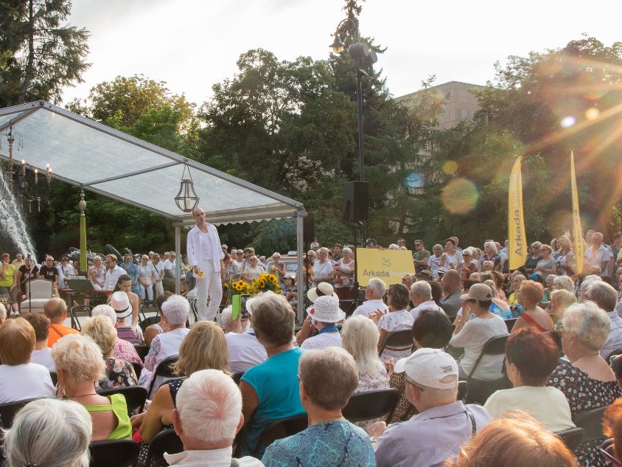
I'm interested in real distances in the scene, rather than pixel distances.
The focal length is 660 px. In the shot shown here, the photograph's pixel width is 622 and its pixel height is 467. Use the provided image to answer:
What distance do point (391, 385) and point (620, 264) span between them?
854 cm

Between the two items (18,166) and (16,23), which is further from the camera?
(16,23)

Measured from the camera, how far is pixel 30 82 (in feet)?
111

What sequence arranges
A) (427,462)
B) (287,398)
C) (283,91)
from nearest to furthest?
(427,462) < (287,398) < (283,91)

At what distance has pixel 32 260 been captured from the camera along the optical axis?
17.5 metres

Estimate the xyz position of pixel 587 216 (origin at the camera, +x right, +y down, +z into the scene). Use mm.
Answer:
(11990, -739, 29313)

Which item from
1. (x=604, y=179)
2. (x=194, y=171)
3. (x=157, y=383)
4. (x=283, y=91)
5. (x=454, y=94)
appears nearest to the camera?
(x=157, y=383)

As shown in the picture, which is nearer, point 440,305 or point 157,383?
point 157,383

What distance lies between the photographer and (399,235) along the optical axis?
3338 cm

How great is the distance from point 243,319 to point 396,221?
90.7ft

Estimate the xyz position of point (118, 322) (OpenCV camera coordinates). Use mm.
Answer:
(-2137, 980, 7203)

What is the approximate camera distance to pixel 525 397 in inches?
135

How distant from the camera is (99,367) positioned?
3.23 meters

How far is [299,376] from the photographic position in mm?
2838

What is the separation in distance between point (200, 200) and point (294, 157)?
71.2ft

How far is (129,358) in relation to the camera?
16.9ft

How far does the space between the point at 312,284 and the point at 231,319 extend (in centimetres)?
851

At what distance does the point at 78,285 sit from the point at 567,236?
982 centimetres

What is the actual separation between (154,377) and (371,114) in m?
31.4

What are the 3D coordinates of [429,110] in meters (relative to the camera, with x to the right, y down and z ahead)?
(6.38, -6.67, 36.03)

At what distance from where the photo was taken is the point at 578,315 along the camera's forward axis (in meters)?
4.19

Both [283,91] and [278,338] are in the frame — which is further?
[283,91]

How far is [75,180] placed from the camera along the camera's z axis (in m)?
13.4
